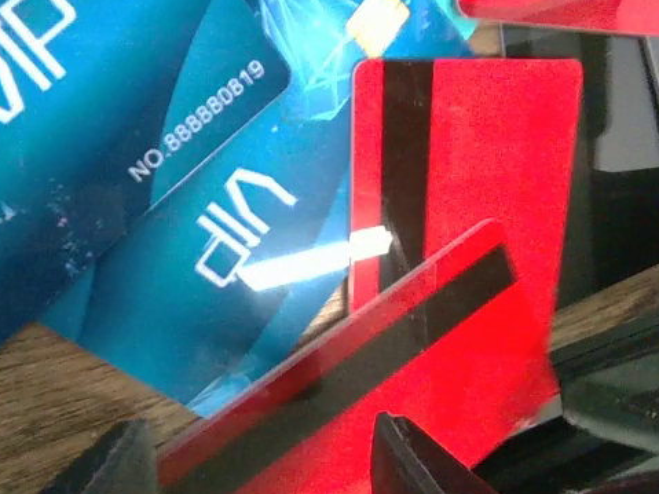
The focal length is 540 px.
**Which way, left or right in the camera's view, would the reddish card at pixel (x=464, y=142) move if kicked on the side turned toward the red VIP card at pixel (x=268, y=479)? Format: JSON**
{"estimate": "right"}

**Which way does the reddish card at pixel (x=464, y=142) slide in the picture if it's pulled away from the red VIP card at pixel (x=268, y=479), right or left? Format: JSON**
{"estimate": "right"}

